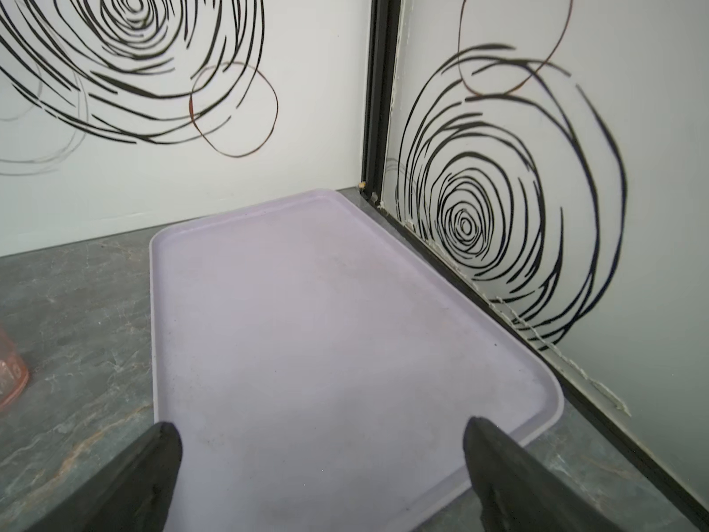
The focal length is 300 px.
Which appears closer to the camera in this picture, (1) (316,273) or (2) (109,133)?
(1) (316,273)

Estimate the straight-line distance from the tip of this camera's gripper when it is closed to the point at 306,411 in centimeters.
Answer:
13.5

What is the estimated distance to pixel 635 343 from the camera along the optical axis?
0.822ft

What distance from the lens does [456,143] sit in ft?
1.211

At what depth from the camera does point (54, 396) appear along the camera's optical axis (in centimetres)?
21.1

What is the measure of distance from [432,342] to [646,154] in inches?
7.44

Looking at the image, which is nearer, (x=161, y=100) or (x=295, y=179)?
(x=161, y=100)

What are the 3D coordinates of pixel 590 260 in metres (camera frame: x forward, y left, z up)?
(0.266, -0.189, 0.004)

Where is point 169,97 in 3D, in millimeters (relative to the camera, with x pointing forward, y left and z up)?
(368, 245, 209)

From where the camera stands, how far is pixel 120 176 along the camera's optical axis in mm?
386

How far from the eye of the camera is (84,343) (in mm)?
248

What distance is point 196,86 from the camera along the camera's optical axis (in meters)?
0.375

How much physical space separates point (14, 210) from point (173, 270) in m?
0.259

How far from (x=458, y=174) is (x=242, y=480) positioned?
0.358m

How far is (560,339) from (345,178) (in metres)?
0.373

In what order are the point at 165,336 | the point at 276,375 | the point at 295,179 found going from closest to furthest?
the point at 276,375 → the point at 165,336 → the point at 295,179

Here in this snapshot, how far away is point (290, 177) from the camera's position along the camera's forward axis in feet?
1.600

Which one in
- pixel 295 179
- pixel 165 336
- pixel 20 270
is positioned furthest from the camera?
pixel 295 179

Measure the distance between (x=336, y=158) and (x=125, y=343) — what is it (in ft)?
1.282

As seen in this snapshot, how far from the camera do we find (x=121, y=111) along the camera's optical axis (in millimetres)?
353

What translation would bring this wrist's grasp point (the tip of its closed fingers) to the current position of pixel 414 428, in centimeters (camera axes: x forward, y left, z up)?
(12.1, -5.2, -5.6)

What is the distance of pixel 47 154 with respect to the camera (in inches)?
13.42

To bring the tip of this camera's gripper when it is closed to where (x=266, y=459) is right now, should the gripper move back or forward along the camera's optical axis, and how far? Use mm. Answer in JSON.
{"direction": "forward", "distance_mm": 97}

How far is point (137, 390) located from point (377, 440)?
0.188 meters

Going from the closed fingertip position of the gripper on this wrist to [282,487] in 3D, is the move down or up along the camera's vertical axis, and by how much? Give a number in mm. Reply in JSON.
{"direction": "down", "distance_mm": 78}

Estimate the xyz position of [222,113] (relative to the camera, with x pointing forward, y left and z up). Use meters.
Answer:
(0.402, 0.188, 0.202)
